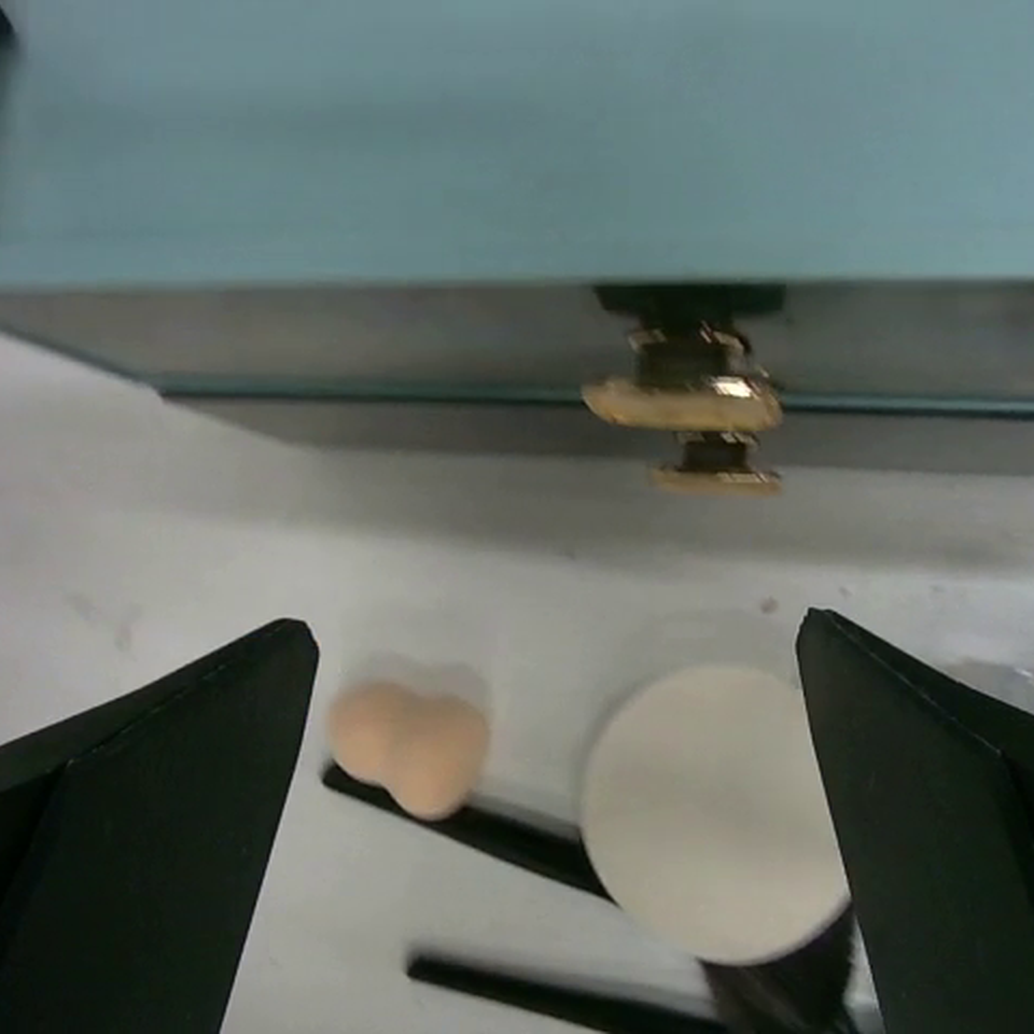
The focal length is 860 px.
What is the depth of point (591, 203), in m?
0.14
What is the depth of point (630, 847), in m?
0.27
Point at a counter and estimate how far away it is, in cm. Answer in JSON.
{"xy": [106, 494], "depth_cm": 34.9}
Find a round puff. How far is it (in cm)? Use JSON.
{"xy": [716, 808], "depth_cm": 26.3}
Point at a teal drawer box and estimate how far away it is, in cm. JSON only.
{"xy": [537, 130], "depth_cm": 14.7}
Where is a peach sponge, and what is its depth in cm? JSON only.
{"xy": [408, 744], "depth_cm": 27.2}
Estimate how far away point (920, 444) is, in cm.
26.5
